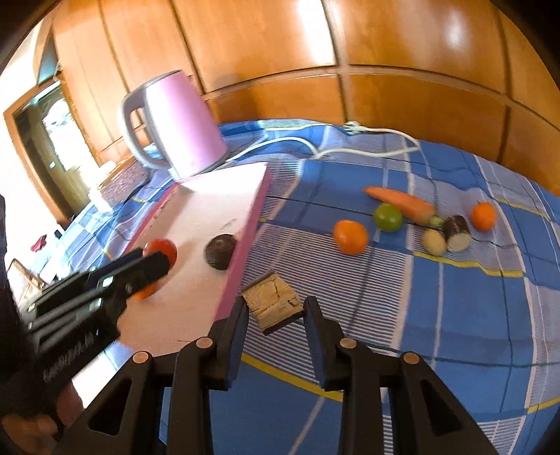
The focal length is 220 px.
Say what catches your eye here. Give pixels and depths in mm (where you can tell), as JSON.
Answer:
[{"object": "carrot", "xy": [398, 202], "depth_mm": 229}, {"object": "dark round fruit", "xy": [221, 251], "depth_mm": 218}, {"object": "small yellowish fruit", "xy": [433, 243], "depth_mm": 180}, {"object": "mandarin", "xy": [484, 216]}]

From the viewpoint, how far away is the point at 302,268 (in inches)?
8.47

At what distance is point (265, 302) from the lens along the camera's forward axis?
0.110 m

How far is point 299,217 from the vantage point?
269 millimetres

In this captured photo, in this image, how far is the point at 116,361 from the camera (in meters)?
0.175

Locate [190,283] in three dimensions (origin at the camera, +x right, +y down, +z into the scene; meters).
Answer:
(-0.095, 0.044, 0.227)

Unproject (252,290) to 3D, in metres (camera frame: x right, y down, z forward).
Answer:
(-0.013, 0.025, 0.115)

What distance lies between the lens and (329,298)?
185mm

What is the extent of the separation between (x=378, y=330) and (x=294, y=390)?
82mm

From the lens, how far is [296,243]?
240 millimetres

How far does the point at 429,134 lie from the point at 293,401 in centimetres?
51.7

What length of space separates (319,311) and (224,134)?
0.572 m

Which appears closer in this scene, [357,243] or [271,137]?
[357,243]

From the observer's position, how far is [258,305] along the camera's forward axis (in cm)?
11.0

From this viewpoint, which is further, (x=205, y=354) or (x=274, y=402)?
(x=274, y=402)

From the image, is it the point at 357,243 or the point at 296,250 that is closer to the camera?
the point at 357,243

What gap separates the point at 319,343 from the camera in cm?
8.1
